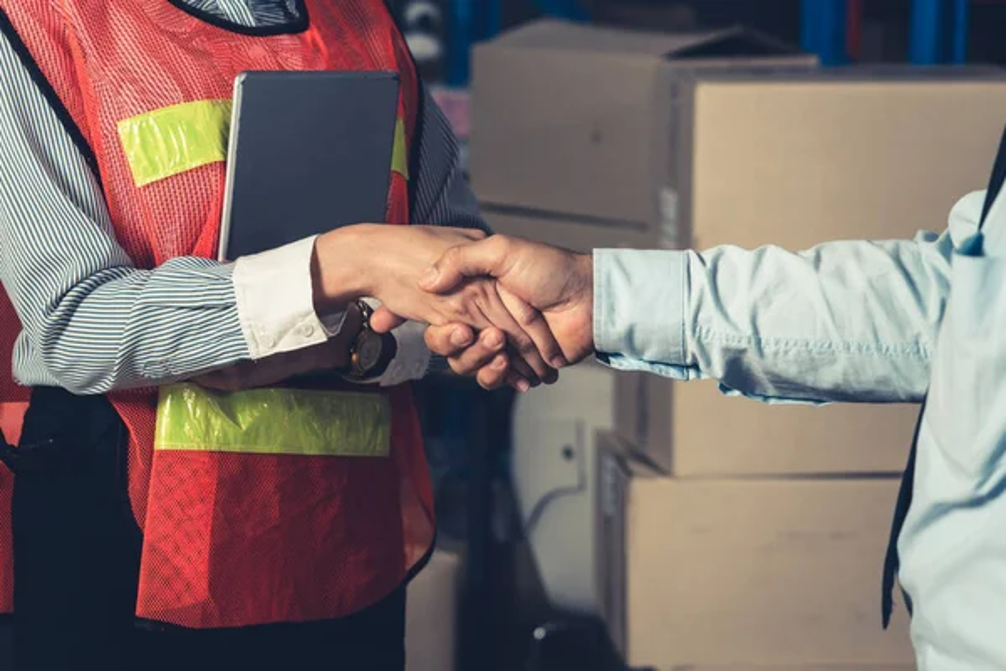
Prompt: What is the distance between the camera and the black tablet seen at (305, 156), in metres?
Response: ~2.48 metres

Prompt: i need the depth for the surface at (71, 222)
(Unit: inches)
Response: ~94 inches

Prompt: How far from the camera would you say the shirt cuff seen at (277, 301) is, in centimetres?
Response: ~241 centimetres

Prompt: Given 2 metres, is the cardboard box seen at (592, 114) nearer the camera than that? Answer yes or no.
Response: No

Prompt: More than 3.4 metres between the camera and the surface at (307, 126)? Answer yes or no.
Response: No

